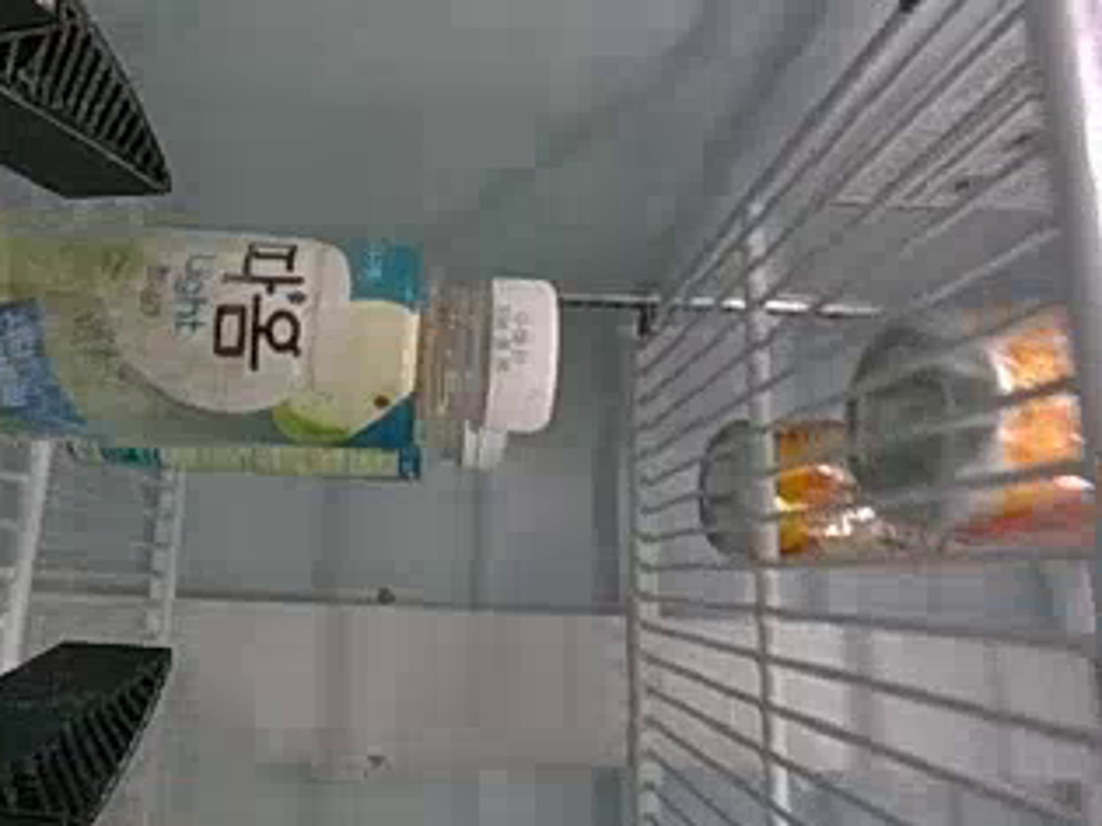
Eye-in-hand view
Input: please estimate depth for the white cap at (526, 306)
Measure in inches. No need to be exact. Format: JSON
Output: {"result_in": 7}
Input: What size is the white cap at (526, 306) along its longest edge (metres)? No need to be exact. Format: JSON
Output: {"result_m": 0.04}
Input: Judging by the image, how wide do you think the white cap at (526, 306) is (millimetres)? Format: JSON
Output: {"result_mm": 16}
